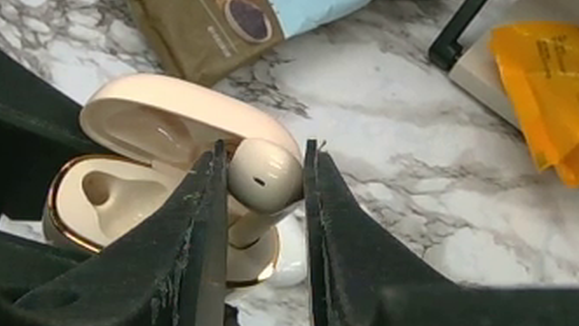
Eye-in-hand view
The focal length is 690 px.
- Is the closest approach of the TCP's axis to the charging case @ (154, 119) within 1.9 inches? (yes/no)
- yes
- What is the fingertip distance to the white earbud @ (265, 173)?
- 0.2 inches
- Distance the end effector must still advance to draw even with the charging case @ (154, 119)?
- 0.4 inches
